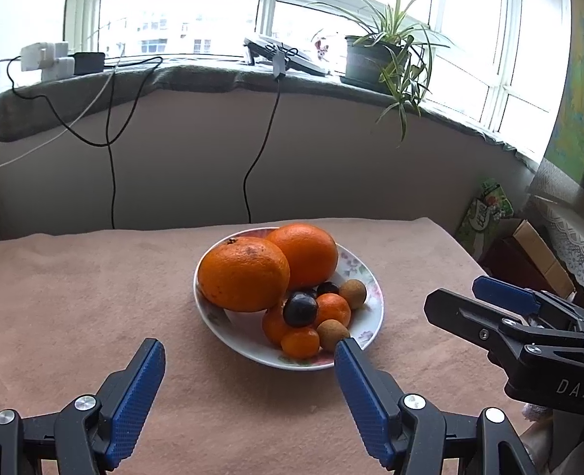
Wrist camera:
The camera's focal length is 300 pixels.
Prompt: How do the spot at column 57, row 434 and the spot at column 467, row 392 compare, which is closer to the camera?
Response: The spot at column 57, row 434.

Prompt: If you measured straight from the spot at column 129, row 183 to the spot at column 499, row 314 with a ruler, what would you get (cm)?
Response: 48.7 cm.

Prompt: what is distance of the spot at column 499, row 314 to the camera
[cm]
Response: 10.8 cm.

